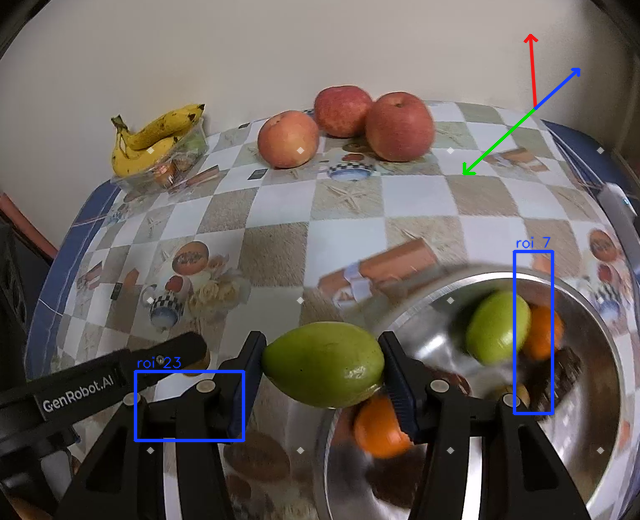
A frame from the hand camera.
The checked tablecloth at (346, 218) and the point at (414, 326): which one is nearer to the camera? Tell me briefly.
The point at (414, 326), I think.
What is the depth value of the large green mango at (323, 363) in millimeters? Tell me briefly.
Depth: 88 millimeters.
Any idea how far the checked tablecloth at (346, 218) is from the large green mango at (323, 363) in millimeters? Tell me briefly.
About 157 millimeters, straight-line.
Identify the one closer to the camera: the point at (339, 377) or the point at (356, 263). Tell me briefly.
The point at (339, 377) is nearer.
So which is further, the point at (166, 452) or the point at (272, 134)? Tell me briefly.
I'd go with the point at (272, 134).
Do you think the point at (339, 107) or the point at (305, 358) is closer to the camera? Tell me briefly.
That would be the point at (305, 358).
